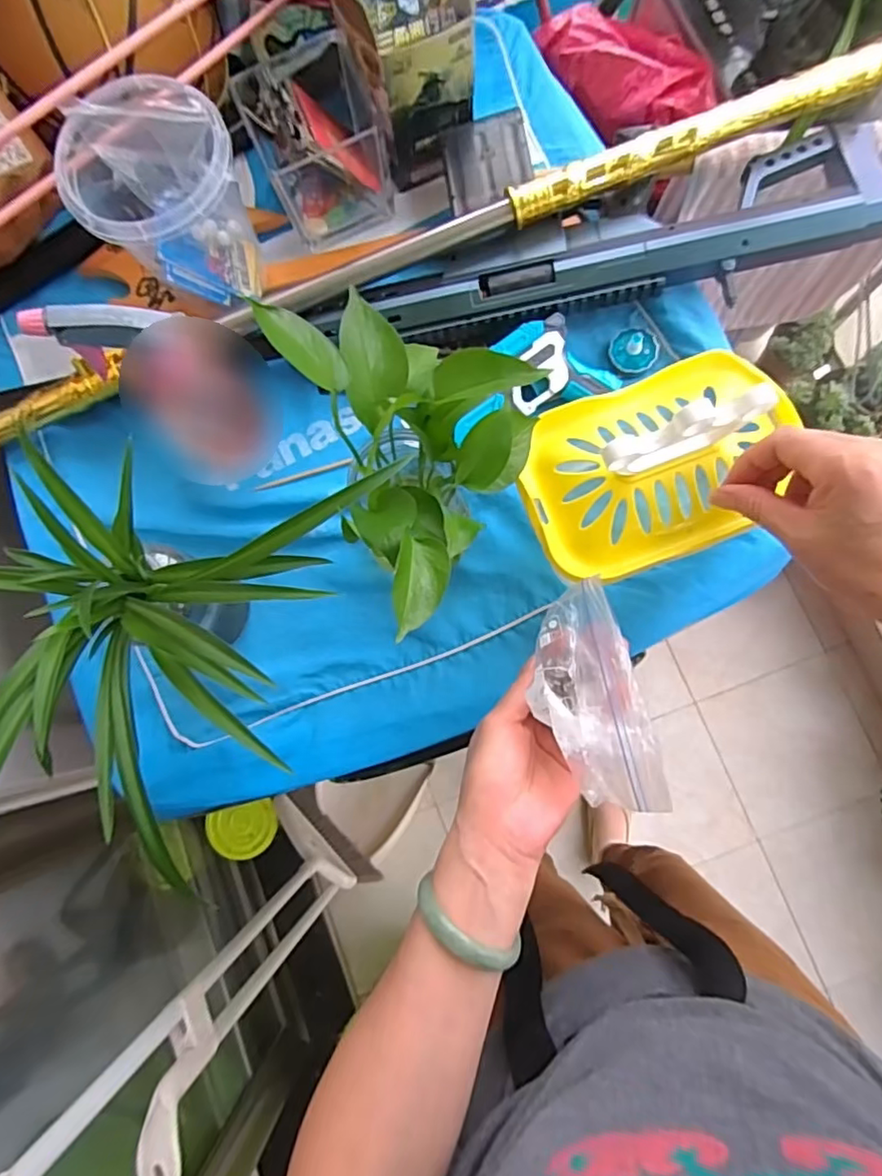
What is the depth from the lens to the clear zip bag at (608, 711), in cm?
34.0
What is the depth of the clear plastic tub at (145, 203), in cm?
47.3
